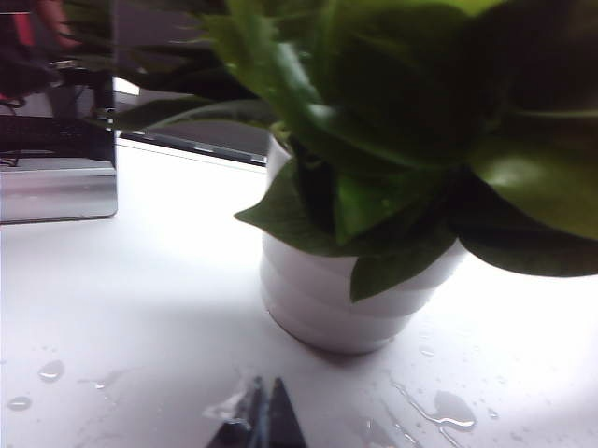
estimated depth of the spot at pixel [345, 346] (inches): 11.4
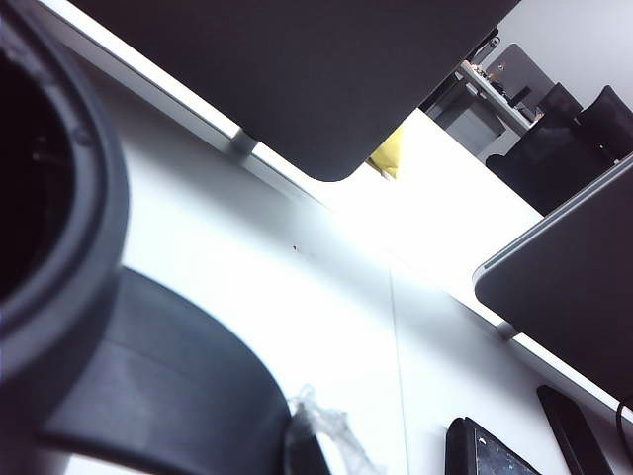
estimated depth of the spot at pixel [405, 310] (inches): 18.2
